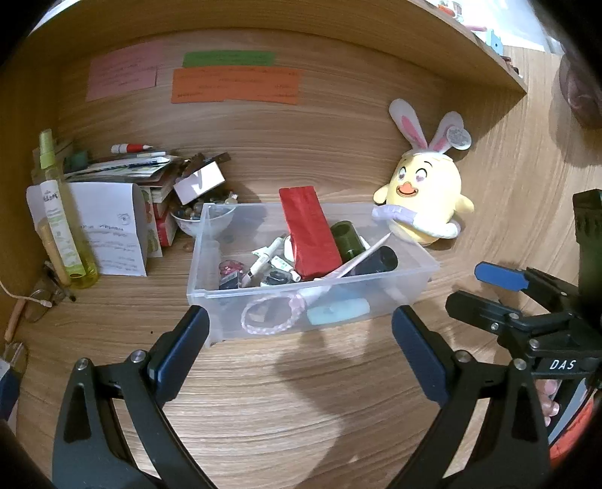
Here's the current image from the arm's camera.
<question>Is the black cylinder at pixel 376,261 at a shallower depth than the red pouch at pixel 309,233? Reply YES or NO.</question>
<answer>YES</answer>
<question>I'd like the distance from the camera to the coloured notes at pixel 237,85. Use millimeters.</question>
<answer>294 mm</answer>
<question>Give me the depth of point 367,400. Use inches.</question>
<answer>7 in</answer>
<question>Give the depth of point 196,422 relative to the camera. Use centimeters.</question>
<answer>13 cm</answer>
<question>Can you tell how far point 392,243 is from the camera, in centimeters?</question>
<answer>31 cm</answer>
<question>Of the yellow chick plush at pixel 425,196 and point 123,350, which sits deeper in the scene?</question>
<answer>the yellow chick plush at pixel 425,196</answer>
